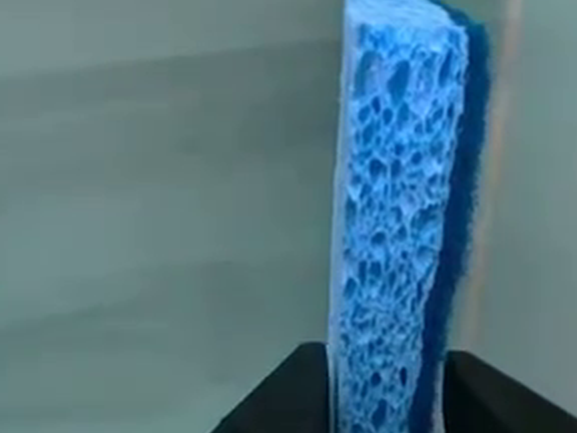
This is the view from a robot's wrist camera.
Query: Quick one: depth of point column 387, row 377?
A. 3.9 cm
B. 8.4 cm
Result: B.
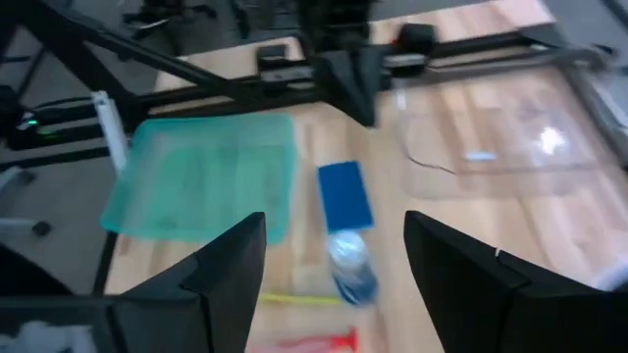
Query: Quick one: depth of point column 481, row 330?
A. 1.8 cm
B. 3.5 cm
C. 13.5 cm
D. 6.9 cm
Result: D.
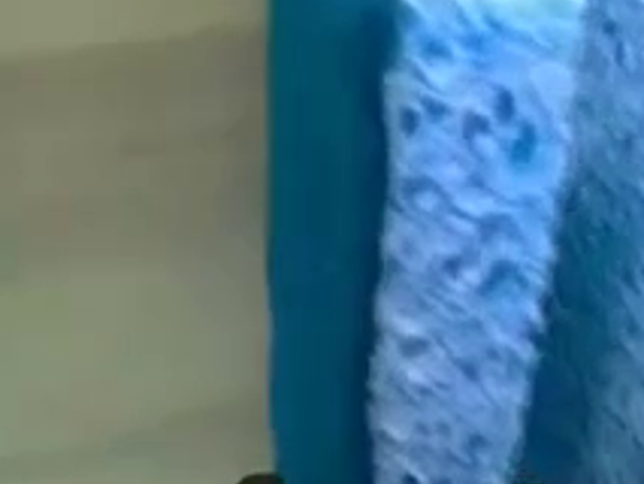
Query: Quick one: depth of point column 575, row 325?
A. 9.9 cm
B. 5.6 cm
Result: A.
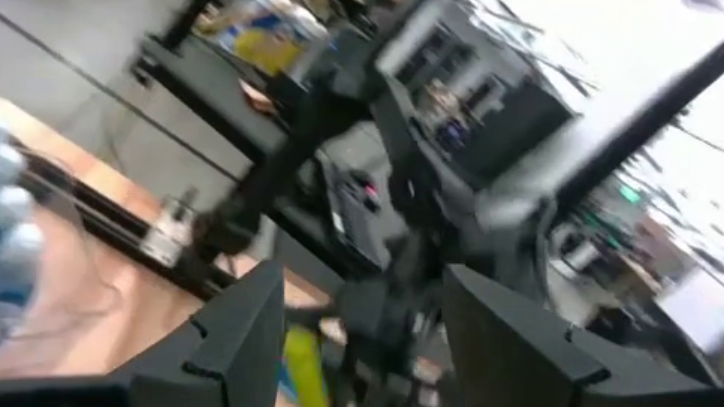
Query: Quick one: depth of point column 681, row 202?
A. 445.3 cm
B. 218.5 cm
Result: A.
